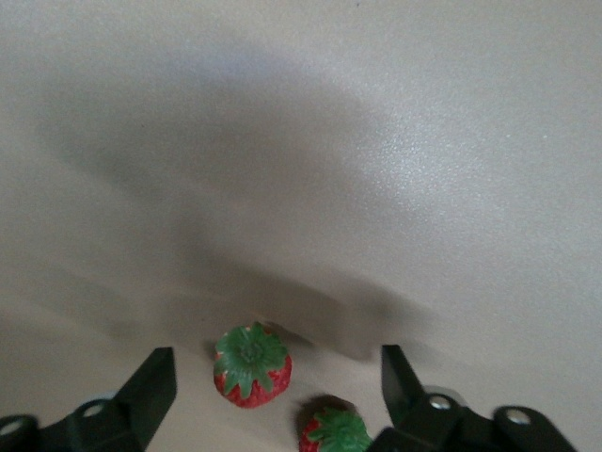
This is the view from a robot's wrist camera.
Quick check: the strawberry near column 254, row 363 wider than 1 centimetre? Yes
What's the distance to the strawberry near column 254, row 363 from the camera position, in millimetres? 142 millimetres
